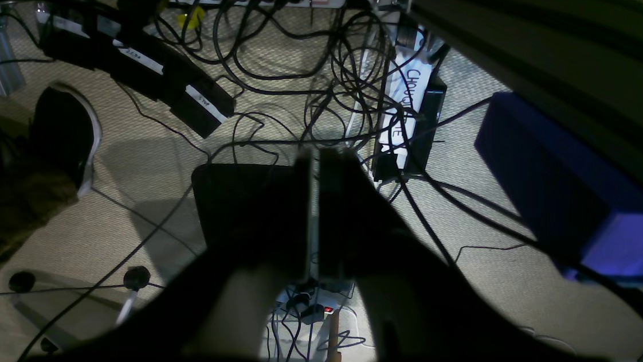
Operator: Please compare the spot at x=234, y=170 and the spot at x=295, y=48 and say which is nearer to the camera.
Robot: spot at x=295, y=48
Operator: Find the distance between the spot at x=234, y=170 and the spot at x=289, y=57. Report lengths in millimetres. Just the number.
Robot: 310
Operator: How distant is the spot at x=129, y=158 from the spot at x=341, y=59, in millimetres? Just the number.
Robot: 627
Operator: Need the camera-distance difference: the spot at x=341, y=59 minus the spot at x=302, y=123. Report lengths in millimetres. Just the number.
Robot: -99
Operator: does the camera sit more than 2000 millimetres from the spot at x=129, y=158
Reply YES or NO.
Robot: NO.
